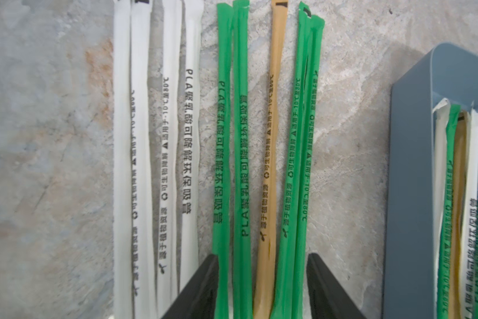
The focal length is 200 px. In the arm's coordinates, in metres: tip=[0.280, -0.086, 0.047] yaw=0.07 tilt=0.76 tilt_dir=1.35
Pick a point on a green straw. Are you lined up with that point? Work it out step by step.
Green straw: pixel (242, 227)
Going straight down, the gripper lands at: (252, 247)
Error right in the picture ≈ -0.007 m
Error up in the picture ≈ 0.012 m
Picture right, in the arm's axes = (cos(yaw), sin(yaw)) = (cos(0.07), sin(0.07)) = (0.998, 0.070)
Picture up, in the arm's axes = (-sin(yaw), cos(yaw)) = (-0.070, 0.998)
Move = error right × picture right + error up × picture up = -0.007 × (0.998, 0.070) + 0.012 × (-0.070, 0.998) = (-0.008, 0.011) m
New position = tip + move = (0.280, -0.086) + (-0.008, 0.011) = (0.272, -0.075) m
Length of the move = √((-0.008)² + 0.011²) = 0.014 m
Lined up (within 0.02 m)? 0.014 < 0.02, so yes
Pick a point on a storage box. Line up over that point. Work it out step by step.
Storage box: pixel (451, 74)
Going straight down, the gripper lands at: (252, 247)
Error right in the picture ≈ 0.178 m
Error up in the picture ≈ 0.130 m
Picture right, in the arm's axes = (cos(yaw), sin(yaw)) = (cos(0.07), sin(0.07)) = (0.998, 0.070)
Picture up, in the arm's axes = (-sin(yaw), cos(yaw)) = (-0.070, 0.998)
Move = error right × picture right + error up × picture up = 0.178 × (0.998, 0.070) + 0.130 × (-0.070, 0.998) = (0.169, 0.142) m
New position = tip + move = (0.280, -0.086) + (0.169, 0.142) = (0.449, 0.056) m
Length of the move = √(0.169² + 0.142²) = 0.221 m
Already lined up (within 0.02 m)? 0.221 ≥ 0.02, so no
